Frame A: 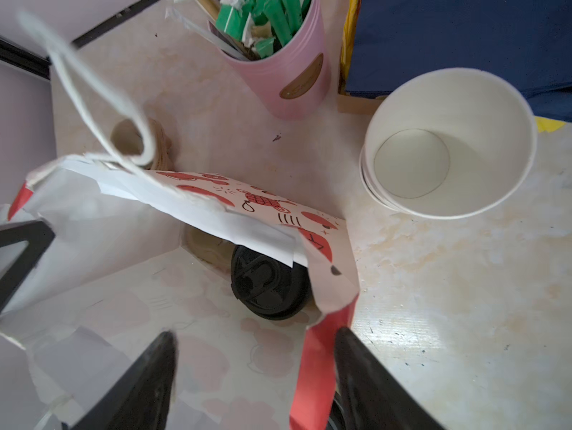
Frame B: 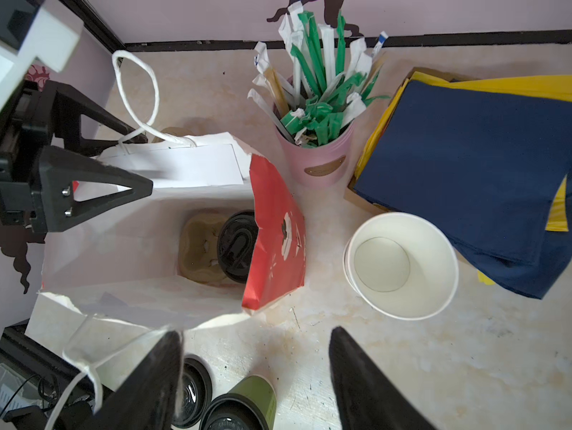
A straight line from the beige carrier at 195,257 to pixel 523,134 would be 487 mm long.
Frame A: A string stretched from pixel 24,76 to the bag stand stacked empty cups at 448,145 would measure 854 mm.
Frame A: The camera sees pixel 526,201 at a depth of 303 mm.
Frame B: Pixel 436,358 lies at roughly 367 mm from the camera.
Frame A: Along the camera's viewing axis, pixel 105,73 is 447 mm out.
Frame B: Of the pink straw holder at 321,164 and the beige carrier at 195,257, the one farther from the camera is the beige carrier.
